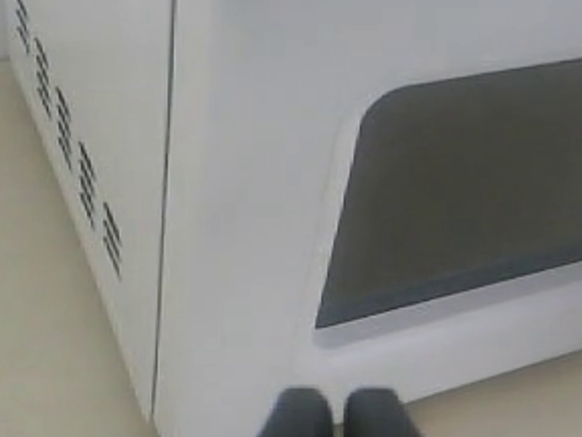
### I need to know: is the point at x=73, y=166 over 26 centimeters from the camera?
yes

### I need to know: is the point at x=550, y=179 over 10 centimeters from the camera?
yes

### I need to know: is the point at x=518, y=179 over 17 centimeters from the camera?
yes

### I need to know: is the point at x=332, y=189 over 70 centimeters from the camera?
no

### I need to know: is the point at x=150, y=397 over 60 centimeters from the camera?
no

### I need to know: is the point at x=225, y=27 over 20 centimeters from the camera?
yes

